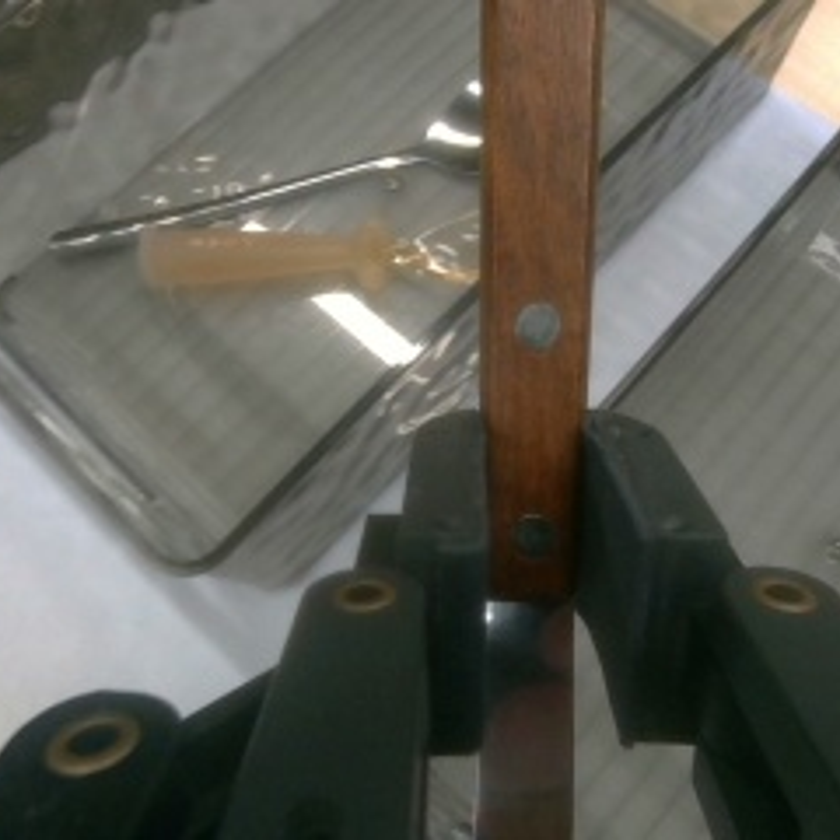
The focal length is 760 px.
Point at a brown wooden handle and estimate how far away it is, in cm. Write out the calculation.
Pixel: (551, 299)
Opposite edges: (484, 301), (589, 301)
Span in pixels = 589 - 484 = 105 px
True span ≈ 1.1 cm
Distance from the camera = focal length × true span / span in pixels = 760 × 1.1 / 105 = 8.0 cm
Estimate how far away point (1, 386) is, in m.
0.186
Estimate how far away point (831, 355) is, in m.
0.253
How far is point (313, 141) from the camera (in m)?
0.278
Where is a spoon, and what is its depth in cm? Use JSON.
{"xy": [446, 148], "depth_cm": 27.4}
